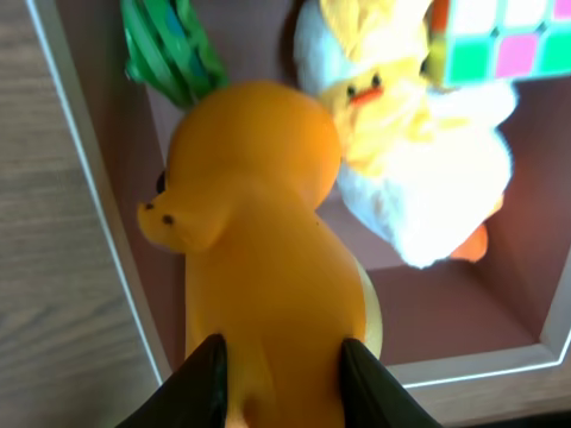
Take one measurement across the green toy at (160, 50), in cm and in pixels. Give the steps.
Real size: about 3.5 cm
Edge pixels: (125, 69), (204, 29)
Apparent size = sqrt((204 - 125)^2 + (69 - 29)^2) = 89 px
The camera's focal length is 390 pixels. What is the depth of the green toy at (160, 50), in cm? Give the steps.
Distance = focal length * real size / apparent size = 390 * 3.5 / 89 = 15.3 cm
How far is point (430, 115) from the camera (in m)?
0.15
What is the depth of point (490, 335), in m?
0.20
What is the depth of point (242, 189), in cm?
10.1
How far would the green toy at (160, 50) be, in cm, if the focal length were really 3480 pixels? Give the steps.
Distance = focal length * real size / apparent size = 3480 * 3.5 / 89 = 136.9 cm
